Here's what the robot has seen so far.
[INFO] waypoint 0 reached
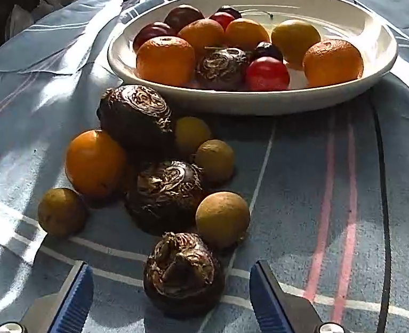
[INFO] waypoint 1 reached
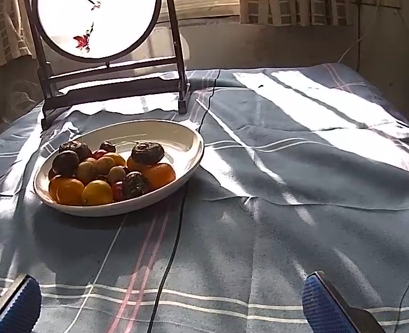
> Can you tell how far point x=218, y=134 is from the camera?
578 millimeters
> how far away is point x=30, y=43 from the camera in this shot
1326 millimeters
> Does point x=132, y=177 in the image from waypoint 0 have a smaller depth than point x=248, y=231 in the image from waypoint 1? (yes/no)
yes
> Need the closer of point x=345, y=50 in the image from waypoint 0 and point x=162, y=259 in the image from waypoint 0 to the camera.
point x=162, y=259 in the image from waypoint 0
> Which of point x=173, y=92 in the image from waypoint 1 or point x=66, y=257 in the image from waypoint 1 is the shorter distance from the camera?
point x=66, y=257 in the image from waypoint 1
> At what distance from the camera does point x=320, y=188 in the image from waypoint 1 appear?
402 millimeters
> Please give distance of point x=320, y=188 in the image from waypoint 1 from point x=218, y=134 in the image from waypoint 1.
231 millimeters
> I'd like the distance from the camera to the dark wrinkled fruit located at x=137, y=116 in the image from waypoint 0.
172 millimeters
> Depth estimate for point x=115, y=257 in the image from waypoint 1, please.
331 millimeters
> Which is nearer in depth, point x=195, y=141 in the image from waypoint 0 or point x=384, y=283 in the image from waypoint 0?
point x=384, y=283 in the image from waypoint 0
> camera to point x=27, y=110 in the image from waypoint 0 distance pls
283 millimeters
